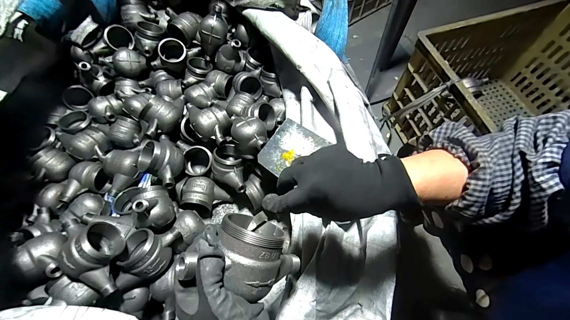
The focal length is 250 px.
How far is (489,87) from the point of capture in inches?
37.41

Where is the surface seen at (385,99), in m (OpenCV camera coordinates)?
(0.383, -0.232, 0.937)

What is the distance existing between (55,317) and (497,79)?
140.0 centimetres

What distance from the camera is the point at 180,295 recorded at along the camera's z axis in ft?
0.80

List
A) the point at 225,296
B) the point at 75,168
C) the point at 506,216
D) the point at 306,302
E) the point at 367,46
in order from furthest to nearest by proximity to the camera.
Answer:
the point at 367,46, the point at 75,168, the point at 306,302, the point at 506,216, the point at 225,296

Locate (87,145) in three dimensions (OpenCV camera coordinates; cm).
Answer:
(-54.5, -4.0, 67.9)

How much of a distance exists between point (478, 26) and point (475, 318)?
2.401ft

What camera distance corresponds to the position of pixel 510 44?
801mm

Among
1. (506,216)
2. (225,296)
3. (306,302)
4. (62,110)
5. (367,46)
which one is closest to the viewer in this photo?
(225,296)

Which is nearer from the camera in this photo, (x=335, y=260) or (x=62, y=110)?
(x=335, y=260)

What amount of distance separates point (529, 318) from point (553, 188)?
120 mm

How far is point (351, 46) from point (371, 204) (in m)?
0.99

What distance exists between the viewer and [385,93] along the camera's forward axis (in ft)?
3.11

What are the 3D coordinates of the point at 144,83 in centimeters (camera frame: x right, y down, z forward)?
(-45.2, -24.8, 78.9)

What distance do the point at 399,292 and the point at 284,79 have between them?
69.4cm

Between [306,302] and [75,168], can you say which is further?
[75,168]

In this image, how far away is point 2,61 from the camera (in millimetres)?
625

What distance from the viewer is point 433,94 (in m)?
0.60

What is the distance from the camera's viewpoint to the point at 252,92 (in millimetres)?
817

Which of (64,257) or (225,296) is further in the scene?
(64,257)

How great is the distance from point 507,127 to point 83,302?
721 millimetres

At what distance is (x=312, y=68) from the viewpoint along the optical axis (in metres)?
0.57

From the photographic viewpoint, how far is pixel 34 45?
28.44 inches
